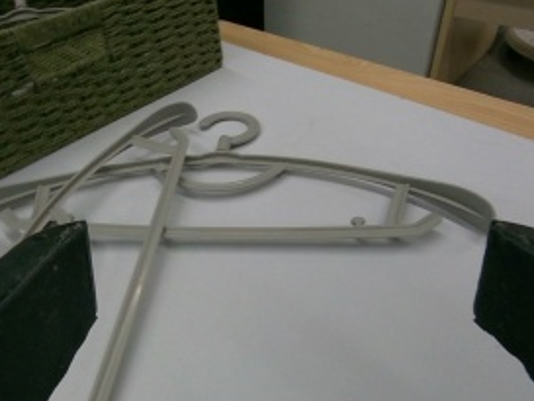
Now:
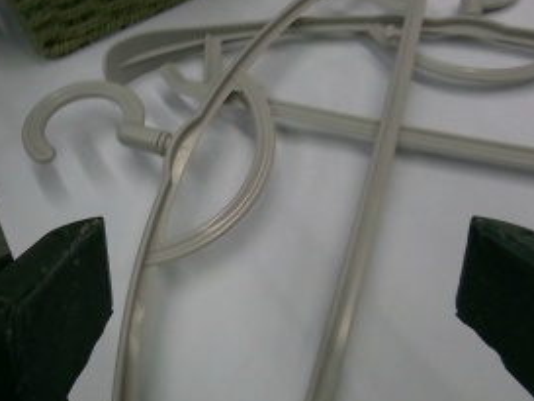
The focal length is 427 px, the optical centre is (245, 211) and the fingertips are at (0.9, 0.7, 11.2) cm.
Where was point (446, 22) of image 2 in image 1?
[205, 156]
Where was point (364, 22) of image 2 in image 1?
[151, 163]
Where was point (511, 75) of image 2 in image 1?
[245, 184]
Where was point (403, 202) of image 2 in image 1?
[170, 277]
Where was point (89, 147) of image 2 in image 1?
out of view
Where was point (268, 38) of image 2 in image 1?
[79, 181]
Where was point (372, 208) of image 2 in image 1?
[144, 283]
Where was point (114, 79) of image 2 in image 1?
out of view
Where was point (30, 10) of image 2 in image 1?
out of view
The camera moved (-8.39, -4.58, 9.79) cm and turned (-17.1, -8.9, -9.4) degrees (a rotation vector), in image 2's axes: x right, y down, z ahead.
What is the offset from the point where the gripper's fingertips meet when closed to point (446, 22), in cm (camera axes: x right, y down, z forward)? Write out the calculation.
Same point in image 1: (205, 156)
Lens distortion: small
Corrected for the turn = (205, 156) rotated by (17.1, 8.9, 9.4) degrees = (293, 17)
Parallax in x = 293 − 446 = -153 px
Pixels from centre = 293 − 245 = 48 px
Depth = (focal length × move right − pixels from centre × move ahead) / parallax = (427 × (-8.39) − 48 × 9.79) / (-153) = (-3582.53 − 469.92) / (-153) = -4052.45 / (-153) = 26.5 cm
Right of the camera = (x − centre x) × depth / focal length = (446 − 245) × 26.5 / 427 = 12.5 cm
Down from the camera = (y − centre y) × depth / focal length = (22 − 211) × 26.5 / 427 = -11.7 cm
Offset = (right, down, depth) − fingertips = (12.5, -11.7, 26.5) − (0.9, 0.7, 11.2) = (11.6, -12.4, 15.3) cm
Between the fingers? no
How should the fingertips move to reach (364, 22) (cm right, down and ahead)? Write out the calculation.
Same point in image 1: (151, 163)
Lens distortion: small
Corrected for the turn = (151, 163) rotated by (17.1, 8.9, 9.4) degrees = (234, 17)
Parallax in x = 234 − 364 = -130 px
Pixels from centre = 234 − 245 = -11 px
Depth = (focal length × move right − pixels from centre × move ahead) / parallax = (427 × (-8.39) − (-11) × 9.79) / (-130) = (-3582.53 − (-107.69)) / (-130) = -3474.84 / (-130) = 26.7 cm
Right of the camera = (x − centre x) × depth / focal length = (364 − 245) × 26.7 / 427 = 7.4 cm
Down from the camera = (y − centre y) × depth / focal length = (22 − 211) × 26.7 / 427 = -11.8 cm
Offset = (right, down, depth) − fingertips = (7.4, -11.8, 26.7) − (0.9, 0.7, 11.2) = (6.5, -12.5, 15.5) cm
Between the fingers? no
